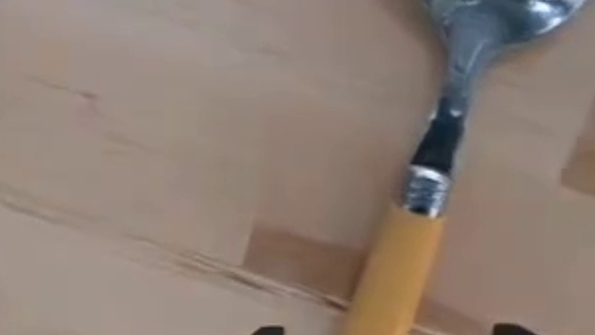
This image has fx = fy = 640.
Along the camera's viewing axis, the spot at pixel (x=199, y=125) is 16 cm out.
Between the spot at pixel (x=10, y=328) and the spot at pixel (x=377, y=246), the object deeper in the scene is the spot at pixel (x=10, y=328).
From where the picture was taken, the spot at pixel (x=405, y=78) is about 15 cm away.
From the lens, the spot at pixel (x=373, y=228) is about 16 cm away.
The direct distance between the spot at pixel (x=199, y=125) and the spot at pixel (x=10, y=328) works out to 8 cm.
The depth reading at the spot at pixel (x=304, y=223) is 16 cm.
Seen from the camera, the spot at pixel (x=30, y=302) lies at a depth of 17 cm.
